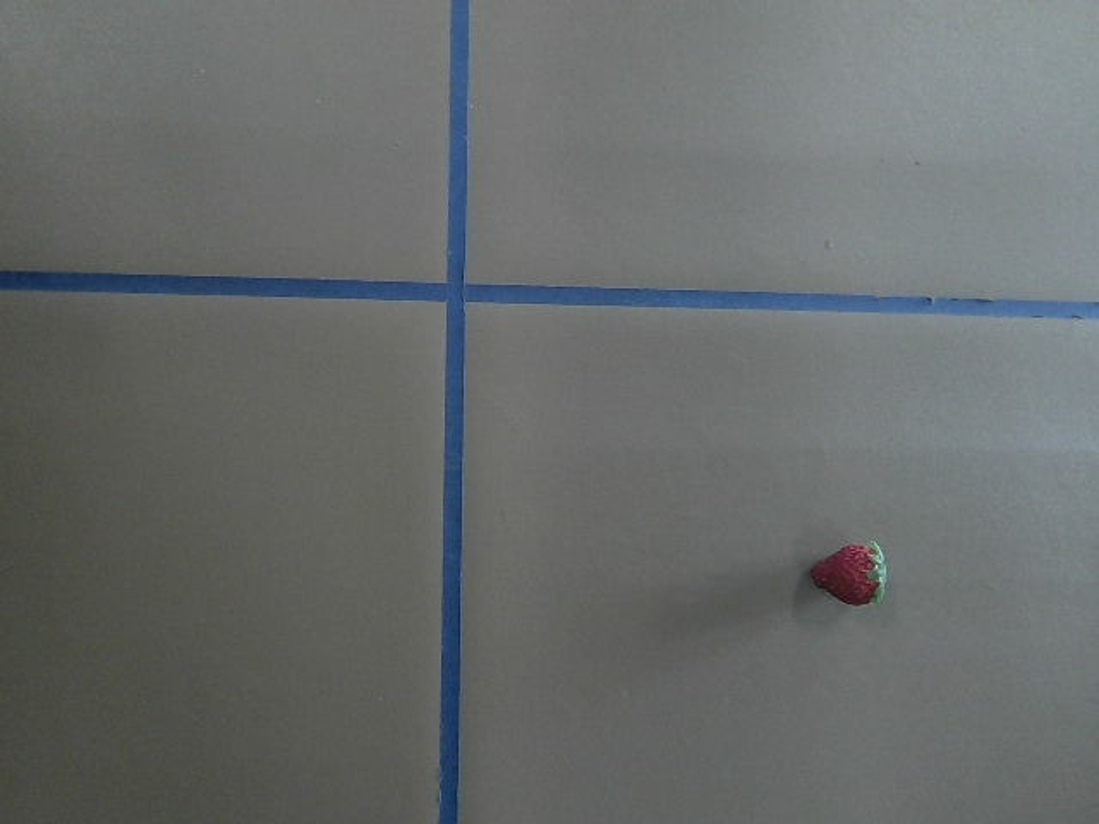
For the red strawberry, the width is 0.035 metres.
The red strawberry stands 0.031 metres high.
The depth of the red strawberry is 0.411 metres.
